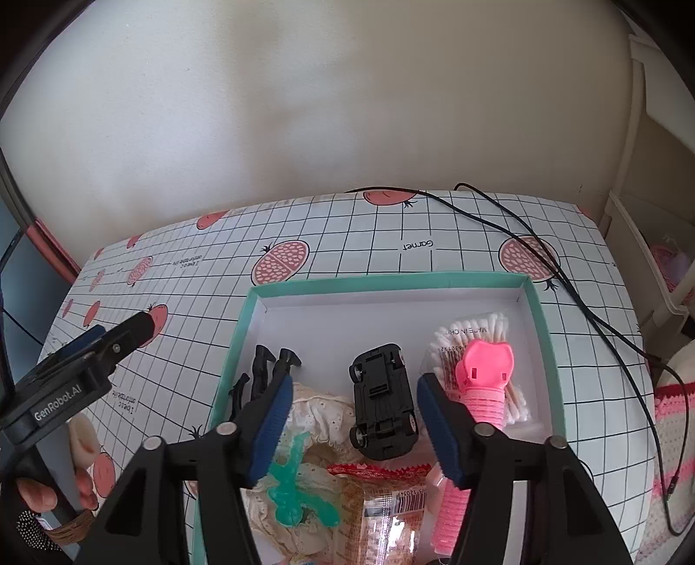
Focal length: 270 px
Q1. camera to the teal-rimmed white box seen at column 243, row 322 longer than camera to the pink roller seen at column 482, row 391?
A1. Yep

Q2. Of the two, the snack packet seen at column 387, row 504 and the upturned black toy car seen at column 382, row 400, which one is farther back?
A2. The upturned black toy car

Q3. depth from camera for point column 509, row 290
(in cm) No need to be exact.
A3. Approximately 18 centimeters

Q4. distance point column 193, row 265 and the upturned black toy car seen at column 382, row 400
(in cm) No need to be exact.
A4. Approximately 31 centimeters

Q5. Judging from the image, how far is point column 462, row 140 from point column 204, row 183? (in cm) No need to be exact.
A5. Approximately 45 centimeters

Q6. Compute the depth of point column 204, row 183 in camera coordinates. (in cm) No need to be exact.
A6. Approximately 41 centimeters

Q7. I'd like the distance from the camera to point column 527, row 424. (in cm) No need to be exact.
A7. Approximately 13 centimeters

